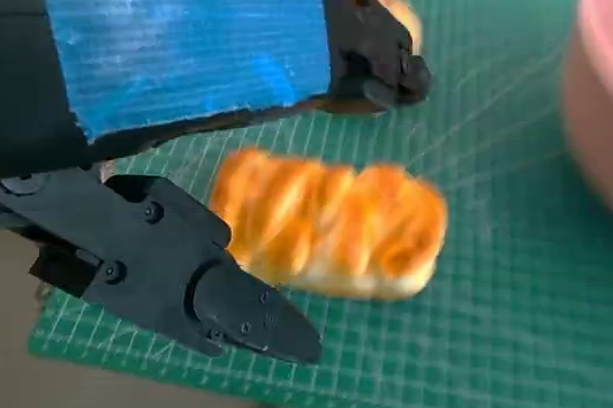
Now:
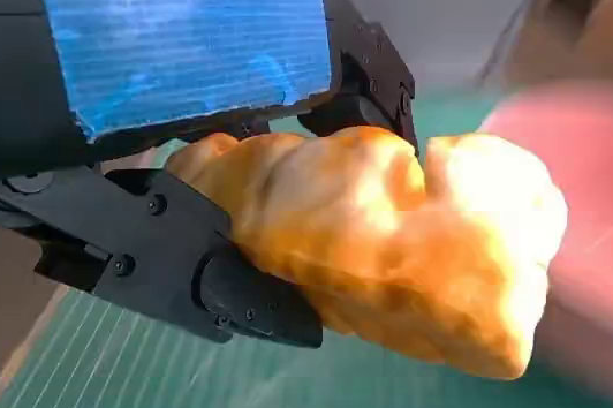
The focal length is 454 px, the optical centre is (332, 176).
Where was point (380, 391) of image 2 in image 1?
[467, 222]
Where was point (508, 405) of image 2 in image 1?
[599, 250]
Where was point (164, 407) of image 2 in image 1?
hidden
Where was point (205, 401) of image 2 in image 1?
hidden
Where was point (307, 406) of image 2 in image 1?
hidden
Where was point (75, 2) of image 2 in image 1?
on the gripper
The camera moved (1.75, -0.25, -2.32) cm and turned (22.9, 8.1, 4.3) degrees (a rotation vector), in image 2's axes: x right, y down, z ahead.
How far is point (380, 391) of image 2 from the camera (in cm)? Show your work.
Same point in image 1: (467, 222)
Lens distortion: small
Corrected for the turn = (467, 222) rotated by (-22.9, -8.1, -4.3) degrees = (422, 410)
Parallax in x = 422 - 380 = 42 px
Pixels from centre = 422 - 332 = 90 px
Depth = (focal length · move right - pixels from centre · move ahead) / parallax = (454 · 1.75 - 90 · (-2.32)) / 42 = (794.5 - (-208.8)) / 42 = 1003.3 / 42 = 23.9 cm
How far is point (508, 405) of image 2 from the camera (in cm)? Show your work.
Same point in image 1: (599, 250)
Lens distortion: small
Corrected for the turn = (599, 250) rotated by (-22.9, -8.1, -4.3) degrees = (562, 426)
Parallax in x = 562 - 508 = 54 px
Pixels from centre = 562 - 332 = 230 px
Depth = (focal length · move right - pixels from centre · move ahead) / parallax = (454 · 1.75 - 230 · (-2.32)) / 54 = (794.5 - (-533.6)) / 54 = 1328.1 / 54 = 24.6 cm
